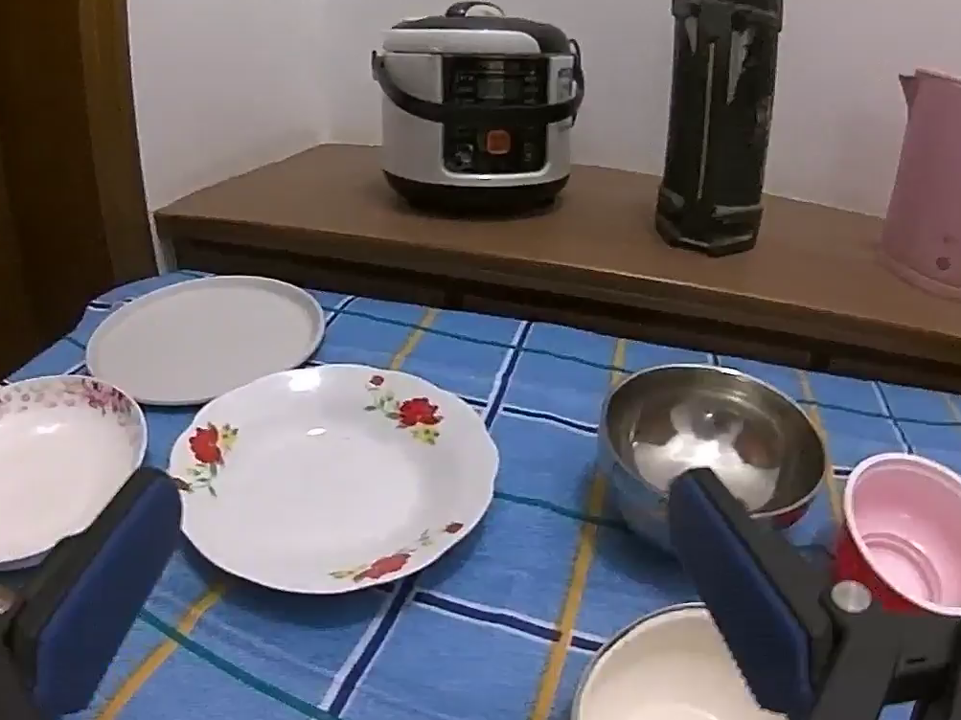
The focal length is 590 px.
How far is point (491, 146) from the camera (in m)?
0.539
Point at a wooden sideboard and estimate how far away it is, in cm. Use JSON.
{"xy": [275, 233], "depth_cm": 57.5}
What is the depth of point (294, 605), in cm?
23.9
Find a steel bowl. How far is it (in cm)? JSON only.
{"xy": [674, 418], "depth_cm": 30.5}
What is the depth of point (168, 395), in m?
0.383
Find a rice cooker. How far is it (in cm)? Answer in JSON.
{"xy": [483, 90], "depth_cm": 51.8}
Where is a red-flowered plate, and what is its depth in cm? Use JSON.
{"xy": [333, 479], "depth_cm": 31.4}
